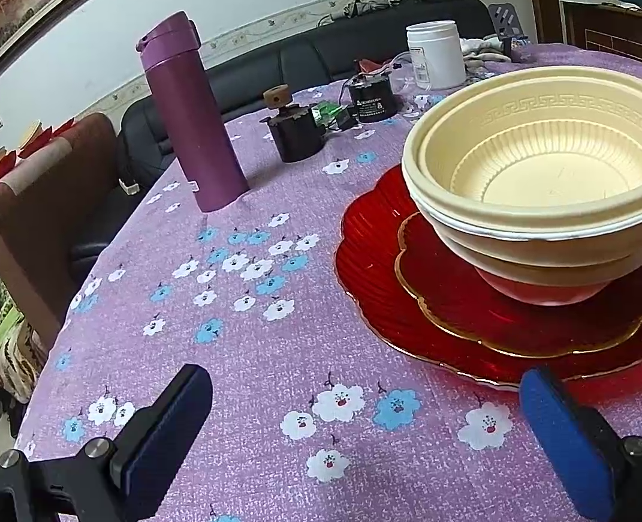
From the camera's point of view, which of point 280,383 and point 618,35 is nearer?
point 280,383

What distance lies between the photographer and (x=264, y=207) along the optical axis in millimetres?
371

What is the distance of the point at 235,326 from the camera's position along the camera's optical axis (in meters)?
0.248

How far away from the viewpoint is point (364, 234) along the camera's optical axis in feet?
0.705

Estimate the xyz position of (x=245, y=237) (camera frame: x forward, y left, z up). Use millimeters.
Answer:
(337, 70, 21)

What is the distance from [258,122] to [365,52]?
0.970m

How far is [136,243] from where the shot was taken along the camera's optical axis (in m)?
0.400

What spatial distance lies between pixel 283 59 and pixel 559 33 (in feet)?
4.280

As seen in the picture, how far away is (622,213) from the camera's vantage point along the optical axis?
0.089m

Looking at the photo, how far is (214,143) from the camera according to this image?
1.221 ft

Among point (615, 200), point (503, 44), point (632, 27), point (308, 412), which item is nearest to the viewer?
point (615, 200)

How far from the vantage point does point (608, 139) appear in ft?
0.514

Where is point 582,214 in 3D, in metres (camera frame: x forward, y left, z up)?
(0.096, -0.083, 0.015)

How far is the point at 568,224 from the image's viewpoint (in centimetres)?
10.0

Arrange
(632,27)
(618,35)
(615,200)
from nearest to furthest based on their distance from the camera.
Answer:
(615,200) → (632,27) → (618,35)

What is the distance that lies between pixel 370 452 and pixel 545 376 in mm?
93

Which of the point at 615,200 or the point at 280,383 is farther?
the point at 280,383

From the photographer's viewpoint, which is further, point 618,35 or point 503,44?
point 618,35

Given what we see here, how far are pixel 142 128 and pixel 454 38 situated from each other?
1.458m

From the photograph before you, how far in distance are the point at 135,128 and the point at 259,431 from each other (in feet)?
5.541

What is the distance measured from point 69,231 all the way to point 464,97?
5.040ft

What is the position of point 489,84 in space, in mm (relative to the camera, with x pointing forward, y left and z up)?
(191, -101, 110)

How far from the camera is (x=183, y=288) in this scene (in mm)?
306
